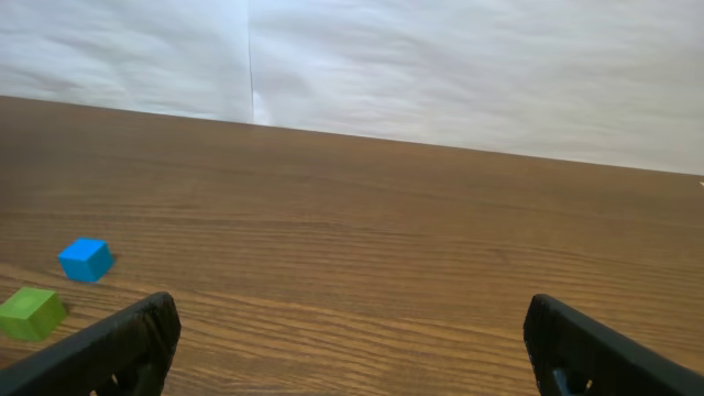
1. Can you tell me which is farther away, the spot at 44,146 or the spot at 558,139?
Looks like the spot at 558,139.
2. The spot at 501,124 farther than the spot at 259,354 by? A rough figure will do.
by 335 millimeters
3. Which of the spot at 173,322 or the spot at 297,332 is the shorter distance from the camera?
It looks like the spot at 173,322 is nearer.
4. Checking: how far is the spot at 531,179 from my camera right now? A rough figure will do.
553 millimeters.
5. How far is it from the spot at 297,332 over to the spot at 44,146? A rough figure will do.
approx 496 millimeters
